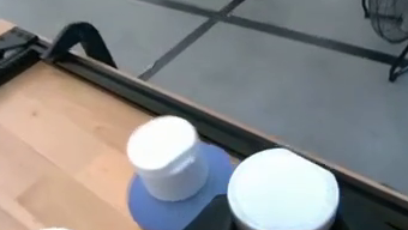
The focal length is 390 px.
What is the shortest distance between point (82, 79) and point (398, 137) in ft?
3.989

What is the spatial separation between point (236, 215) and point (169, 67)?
193.4 centimetres

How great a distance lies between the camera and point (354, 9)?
6.562 feet

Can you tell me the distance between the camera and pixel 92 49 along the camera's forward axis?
1.800ft

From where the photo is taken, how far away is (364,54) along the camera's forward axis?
1.722 meters

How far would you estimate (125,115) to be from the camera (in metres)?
0.432

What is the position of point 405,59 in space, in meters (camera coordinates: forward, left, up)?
(1.616, -0.874, 0.243)

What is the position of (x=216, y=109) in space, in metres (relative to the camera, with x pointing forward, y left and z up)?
(1.676, -0.059, 0.021)

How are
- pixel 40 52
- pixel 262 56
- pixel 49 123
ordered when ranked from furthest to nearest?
pixel 262 56, pixel 40 52, pixel 49 123

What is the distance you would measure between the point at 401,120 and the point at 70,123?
131.1 cm

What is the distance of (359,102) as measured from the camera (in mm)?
1521

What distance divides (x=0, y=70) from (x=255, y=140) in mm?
367

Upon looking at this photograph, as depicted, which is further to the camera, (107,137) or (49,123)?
(49,123)

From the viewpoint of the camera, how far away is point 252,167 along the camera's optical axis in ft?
0.325

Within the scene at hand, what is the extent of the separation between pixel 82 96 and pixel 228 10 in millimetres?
1915

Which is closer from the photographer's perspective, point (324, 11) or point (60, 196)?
point (60, 196)

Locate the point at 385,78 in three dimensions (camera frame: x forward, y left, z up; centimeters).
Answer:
(158.1, -76.7, 15.6)

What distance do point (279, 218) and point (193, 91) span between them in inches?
68.13

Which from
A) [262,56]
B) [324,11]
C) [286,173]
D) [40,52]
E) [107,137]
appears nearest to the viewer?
[286,173]

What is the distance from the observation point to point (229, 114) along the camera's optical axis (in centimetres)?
163.7

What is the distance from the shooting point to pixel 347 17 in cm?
196.3

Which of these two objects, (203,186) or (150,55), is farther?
(150,55)

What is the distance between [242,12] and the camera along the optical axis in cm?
223.1
